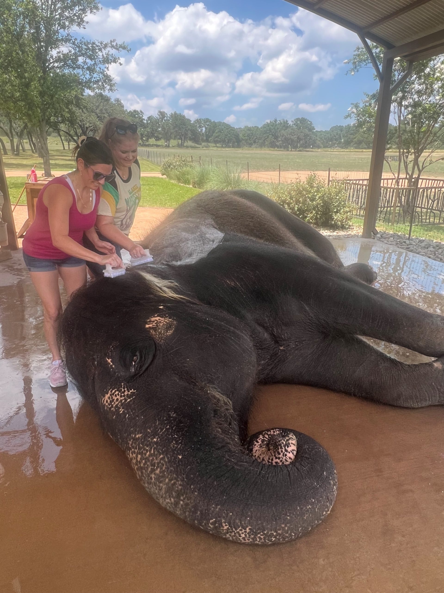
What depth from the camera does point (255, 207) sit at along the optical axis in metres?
4.36

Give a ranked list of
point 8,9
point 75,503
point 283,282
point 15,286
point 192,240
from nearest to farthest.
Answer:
point 75,503
point 283,282
point 192,240
point 15,286
point 8,9

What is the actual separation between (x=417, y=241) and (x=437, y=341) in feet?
24.9

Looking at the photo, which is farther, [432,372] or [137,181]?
[137,181]

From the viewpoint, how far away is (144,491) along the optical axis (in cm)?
202

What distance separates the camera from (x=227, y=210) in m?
4.13

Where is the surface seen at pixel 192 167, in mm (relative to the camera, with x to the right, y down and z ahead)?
(-1058, -4583, 14844)

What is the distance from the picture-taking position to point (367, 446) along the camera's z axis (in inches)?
91.2

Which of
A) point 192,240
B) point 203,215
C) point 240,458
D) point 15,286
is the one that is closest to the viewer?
point 240,458

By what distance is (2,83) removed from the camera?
8.37 meters

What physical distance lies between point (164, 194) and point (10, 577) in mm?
11678

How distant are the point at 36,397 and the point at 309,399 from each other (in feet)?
6.29

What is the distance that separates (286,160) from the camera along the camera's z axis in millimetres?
22109

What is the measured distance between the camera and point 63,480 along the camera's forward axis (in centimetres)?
212

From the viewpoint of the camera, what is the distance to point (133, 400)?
180 cm

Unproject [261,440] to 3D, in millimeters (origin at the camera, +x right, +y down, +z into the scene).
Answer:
(182, 663, 1921)

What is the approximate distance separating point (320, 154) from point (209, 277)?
26.4 m

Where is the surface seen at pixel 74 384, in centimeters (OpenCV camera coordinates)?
(-78, 47, 222)

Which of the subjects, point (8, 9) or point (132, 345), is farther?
point (8, 9)

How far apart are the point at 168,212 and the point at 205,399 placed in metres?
4.02

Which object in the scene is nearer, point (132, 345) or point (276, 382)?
point (132, 345)

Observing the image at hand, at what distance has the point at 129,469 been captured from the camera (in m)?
2.18

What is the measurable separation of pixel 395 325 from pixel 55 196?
2.34 meters
